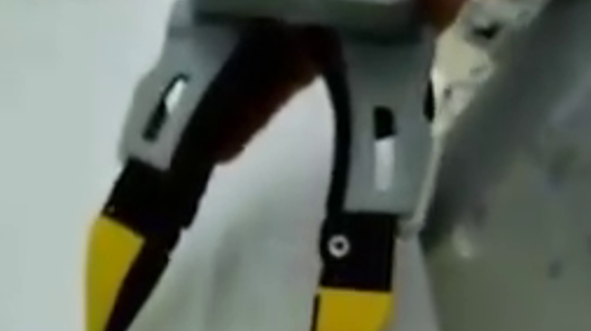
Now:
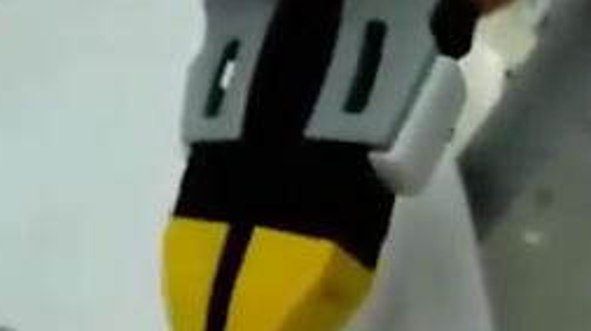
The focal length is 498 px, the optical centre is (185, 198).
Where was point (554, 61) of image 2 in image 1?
[500, 90]
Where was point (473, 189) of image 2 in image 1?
hidden
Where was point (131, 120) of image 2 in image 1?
[92, 130]
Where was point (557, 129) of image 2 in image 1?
[503, 161]
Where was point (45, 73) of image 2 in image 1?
[4, 76]
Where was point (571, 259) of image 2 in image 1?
[511, 282]
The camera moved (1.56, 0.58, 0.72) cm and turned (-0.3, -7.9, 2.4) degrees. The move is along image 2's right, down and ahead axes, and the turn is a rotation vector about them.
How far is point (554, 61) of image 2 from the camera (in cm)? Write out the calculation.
Match in image 1: (500, 90)
Lens distortion: too large to triangulate
Depth ≈ 19.9 cm
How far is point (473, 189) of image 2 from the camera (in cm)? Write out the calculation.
Match in image 1: hidden, so can't triangulate
Depth ≈ 25.0 cm
